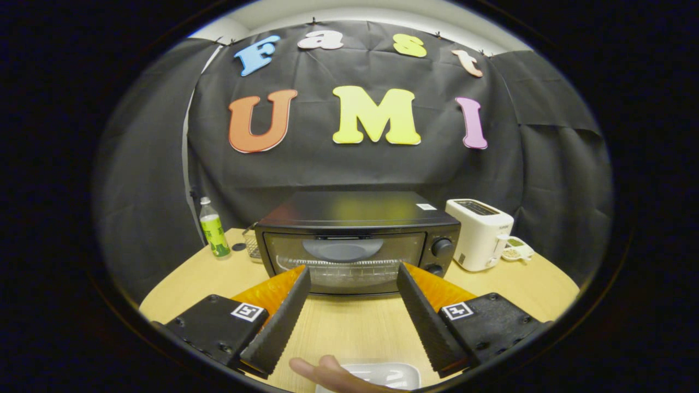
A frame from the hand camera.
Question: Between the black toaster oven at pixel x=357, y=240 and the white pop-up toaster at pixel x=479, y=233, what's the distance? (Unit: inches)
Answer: 11.1 inches

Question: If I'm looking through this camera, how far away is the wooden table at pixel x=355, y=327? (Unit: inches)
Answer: 9.0 inches

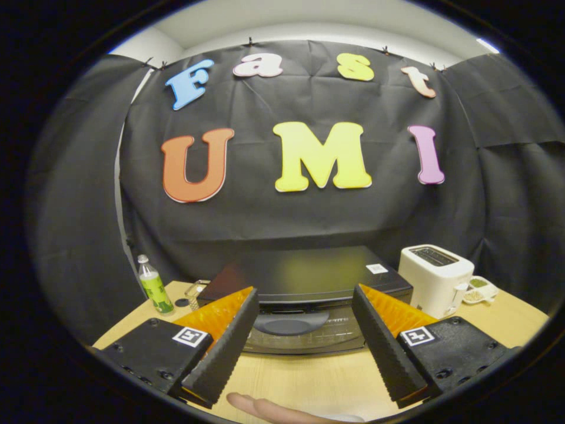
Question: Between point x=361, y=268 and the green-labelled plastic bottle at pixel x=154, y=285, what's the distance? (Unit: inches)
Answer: 18.9 inches

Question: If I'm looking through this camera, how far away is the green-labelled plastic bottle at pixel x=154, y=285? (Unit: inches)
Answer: 14.6 inches

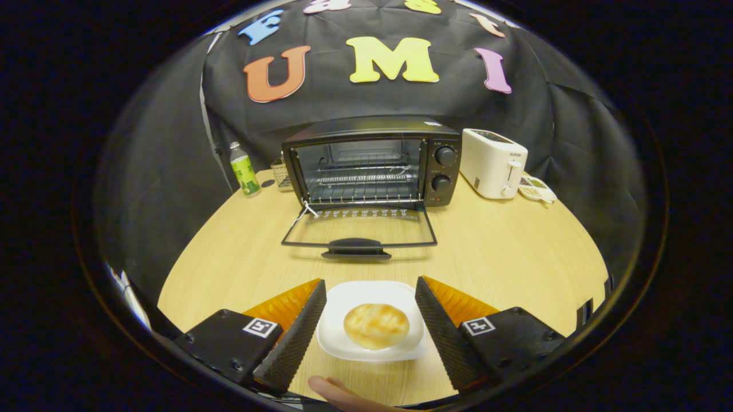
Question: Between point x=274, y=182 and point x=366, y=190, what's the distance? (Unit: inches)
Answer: 14.5 inches

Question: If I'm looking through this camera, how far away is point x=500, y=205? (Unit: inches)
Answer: 15.3 inches

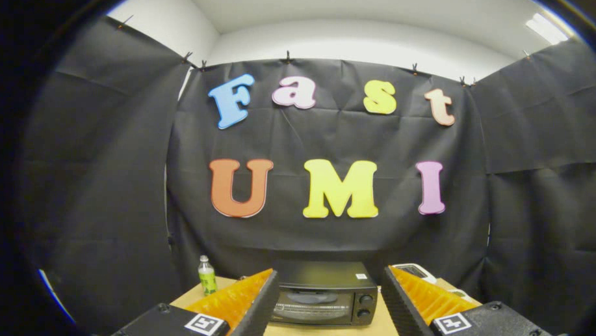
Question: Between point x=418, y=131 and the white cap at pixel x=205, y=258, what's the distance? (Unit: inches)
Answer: 47.9 inches

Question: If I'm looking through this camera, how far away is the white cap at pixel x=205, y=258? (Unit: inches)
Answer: 24.8 inches

